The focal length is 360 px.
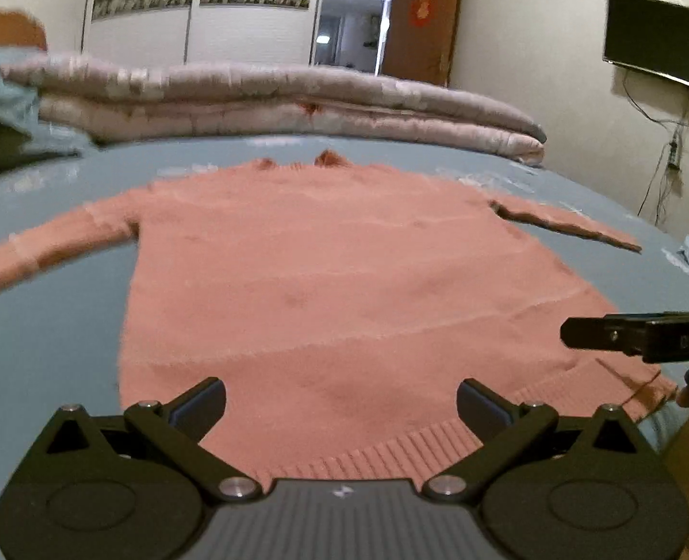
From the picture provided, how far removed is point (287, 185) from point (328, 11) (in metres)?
4.537

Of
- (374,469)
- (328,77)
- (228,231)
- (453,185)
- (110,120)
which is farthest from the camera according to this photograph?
(328,77)

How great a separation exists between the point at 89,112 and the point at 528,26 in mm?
2274

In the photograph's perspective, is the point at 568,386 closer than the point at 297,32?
Yes

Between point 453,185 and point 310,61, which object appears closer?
point 453,185

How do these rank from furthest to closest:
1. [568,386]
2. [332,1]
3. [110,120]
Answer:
[332,1], [110,120], [568,386]

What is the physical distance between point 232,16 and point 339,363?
2425 millimetres

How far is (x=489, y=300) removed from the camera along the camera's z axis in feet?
0.966

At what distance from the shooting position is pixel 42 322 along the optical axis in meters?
0.202

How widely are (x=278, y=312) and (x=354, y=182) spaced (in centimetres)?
31.5

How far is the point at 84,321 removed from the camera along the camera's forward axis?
8.41 inches

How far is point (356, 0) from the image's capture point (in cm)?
347.8

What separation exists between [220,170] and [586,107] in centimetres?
185.5

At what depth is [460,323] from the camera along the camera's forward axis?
263mm

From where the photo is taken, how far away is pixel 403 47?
252.8cm

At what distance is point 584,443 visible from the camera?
0.200 feet

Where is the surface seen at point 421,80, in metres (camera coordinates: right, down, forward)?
(0.600, -1.563, 2.445)

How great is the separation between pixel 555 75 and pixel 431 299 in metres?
2.033

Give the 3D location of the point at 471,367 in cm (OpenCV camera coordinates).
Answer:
(8.6, 5.8, 22.4)

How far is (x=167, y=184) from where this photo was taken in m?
0.436

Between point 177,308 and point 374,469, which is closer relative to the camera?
point 374,469

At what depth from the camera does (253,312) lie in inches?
9.48

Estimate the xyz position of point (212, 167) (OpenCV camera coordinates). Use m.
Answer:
(-0.222, -0.193, 0.557)
